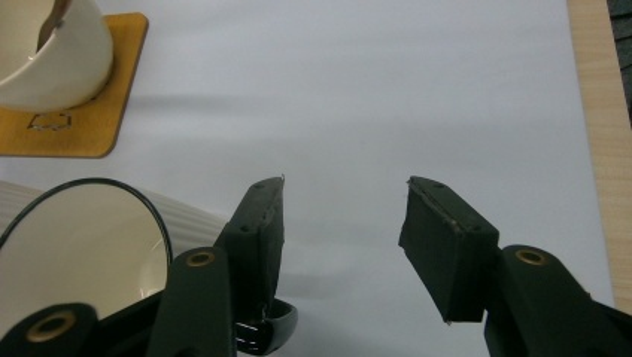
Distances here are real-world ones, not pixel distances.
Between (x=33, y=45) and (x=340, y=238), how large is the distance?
0.31 meters

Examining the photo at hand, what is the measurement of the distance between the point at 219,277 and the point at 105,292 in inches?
6.65

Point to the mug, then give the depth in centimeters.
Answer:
(82, 246), 17.0 centimeters

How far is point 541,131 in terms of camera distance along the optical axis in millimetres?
200

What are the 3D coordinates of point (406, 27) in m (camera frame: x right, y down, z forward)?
(0.068, -0.113, 0.239)

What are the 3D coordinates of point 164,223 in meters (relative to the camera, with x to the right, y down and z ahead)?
(-0.059, 0.017, 0.127)

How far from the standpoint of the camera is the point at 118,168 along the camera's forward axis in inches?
10.02

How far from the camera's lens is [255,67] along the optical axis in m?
0.26

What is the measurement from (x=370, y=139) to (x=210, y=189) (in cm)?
11.9

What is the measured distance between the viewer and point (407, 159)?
21.1 cm

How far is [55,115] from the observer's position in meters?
0.28

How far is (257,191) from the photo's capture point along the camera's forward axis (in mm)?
93

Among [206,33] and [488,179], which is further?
[206,33]

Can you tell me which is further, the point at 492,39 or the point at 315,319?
the point at 492,39

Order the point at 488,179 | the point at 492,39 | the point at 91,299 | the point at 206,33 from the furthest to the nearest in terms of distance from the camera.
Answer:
the point at 206,33 > the point at 492,39 > the point at 488,179 > the point at 91,299

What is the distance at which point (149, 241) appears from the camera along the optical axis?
0.21 metres

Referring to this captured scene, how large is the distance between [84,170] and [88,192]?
145mm

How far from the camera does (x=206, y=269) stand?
0.06m
